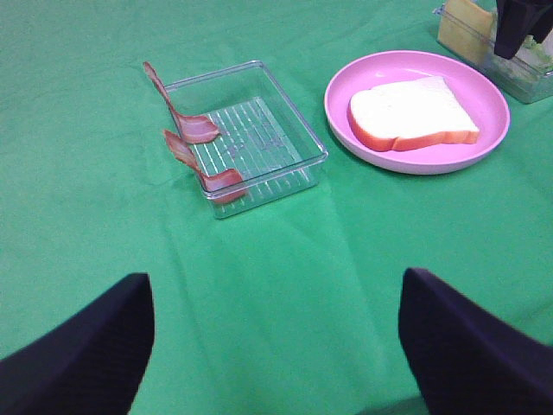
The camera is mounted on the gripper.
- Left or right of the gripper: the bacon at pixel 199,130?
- It's left for the bacon at pixel 199,130.
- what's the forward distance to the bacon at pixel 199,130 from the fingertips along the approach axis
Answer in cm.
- Approximately 42.0 centimeters.
